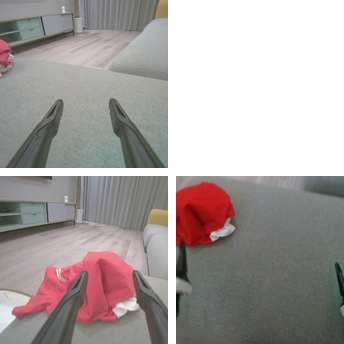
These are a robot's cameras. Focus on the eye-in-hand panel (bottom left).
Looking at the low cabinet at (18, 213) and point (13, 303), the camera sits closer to point (13, 303).
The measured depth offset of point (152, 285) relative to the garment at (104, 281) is 0.09 m.
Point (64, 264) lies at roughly 1.22 m from the camera.
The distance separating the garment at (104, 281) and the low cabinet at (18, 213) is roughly 1.88 m.
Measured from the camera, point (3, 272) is 1.07 m away.
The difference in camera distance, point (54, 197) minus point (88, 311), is 2.47 m.
